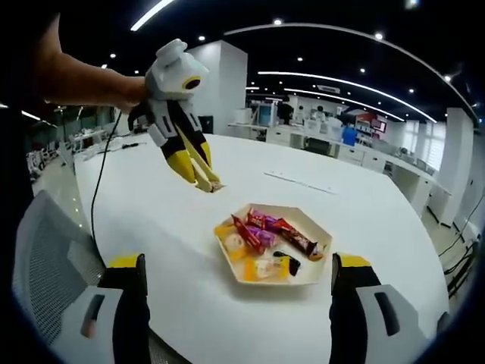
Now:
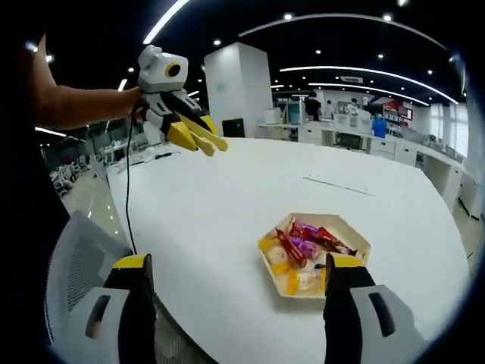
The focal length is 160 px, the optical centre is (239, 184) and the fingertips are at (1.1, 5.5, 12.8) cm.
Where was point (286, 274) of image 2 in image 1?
[243, 261]
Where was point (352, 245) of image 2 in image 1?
[312, 237]
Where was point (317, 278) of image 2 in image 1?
[276, 266]
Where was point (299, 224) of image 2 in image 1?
[258, 214]
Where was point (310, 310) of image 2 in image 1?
[271, 297]
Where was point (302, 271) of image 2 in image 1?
[260, 259]
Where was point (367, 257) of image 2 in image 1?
[329, 248]
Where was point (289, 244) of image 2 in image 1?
[246, 232]
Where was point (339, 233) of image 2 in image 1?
[299, 225]
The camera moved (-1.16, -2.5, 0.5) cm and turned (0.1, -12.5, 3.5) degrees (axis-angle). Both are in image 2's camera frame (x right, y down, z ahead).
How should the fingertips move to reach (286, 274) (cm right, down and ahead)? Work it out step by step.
Same point in image 1: (243, 261)
Lens distortion: too large to triangulate
Estimated depth: about 22.1 cm
Right of the camera: about 7.5 cm
Down from the camera: about 14.6 cm
From the fingertips = (right, down, depth) - fingertips = (7.5, 14.6, 22.1) - (1.1, 5.5, 12.8) = (6.4, 9.1, 9.3) cm
Would the fingertips close on that exact spot? no
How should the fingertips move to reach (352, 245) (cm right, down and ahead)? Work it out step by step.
Same point in image 1: (312, 237)
Lens distortion: too large to triangulate
Estimated depth: about 24.5 cm
Right of the camera: about 22.7 cm
Down from the camera: about 12.3 cm
From the fingertips = (right, down, depth) - fingertips = (22.7, 12.3, 24.5) - (1.1, 5.5, 12.8) = (21.6, 6.8, 11.7) cm
Would the fingertips close on that exact spot? no
